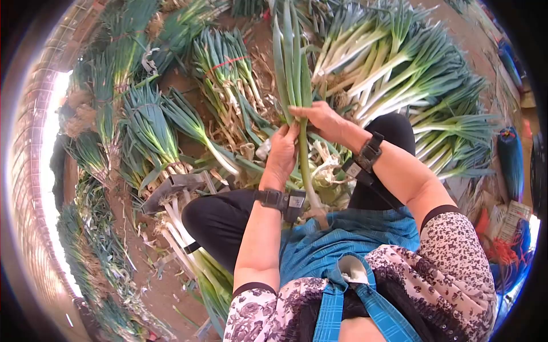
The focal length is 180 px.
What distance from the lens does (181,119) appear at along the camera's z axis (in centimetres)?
88.3

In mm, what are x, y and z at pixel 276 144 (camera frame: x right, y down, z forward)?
(-1, -64, 357)

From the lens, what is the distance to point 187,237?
2.014ft

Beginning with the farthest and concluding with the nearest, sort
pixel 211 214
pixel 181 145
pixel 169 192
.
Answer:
1. pixel 181 145
2. pixel 169 192
3. pixel 211 214

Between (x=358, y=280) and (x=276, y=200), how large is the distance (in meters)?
0.21

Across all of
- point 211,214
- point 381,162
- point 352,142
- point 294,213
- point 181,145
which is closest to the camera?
point 381,162

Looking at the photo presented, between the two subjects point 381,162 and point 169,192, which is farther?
point 169,192

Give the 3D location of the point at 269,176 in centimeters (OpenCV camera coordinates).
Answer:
(-1.6, 0.2, 35.4)

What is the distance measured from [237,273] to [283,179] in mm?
211

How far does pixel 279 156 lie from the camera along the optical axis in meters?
0.34

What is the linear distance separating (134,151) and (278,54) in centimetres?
97.2

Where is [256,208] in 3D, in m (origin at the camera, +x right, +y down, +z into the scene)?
(-0.040, 0.064, 0.337)

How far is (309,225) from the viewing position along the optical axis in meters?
0.47

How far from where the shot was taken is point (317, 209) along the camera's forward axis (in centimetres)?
38.1

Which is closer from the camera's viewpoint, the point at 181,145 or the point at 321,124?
the point at 321,124

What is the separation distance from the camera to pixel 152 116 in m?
0.80

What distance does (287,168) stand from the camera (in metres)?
0.37

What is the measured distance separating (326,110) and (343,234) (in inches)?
10.07

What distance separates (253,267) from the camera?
0.29 metres

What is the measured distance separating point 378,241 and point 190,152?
38.43 inches

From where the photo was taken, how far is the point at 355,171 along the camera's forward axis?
0.33 meters

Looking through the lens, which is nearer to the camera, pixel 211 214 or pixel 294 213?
pixel 294 213

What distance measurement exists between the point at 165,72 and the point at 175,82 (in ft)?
0.50
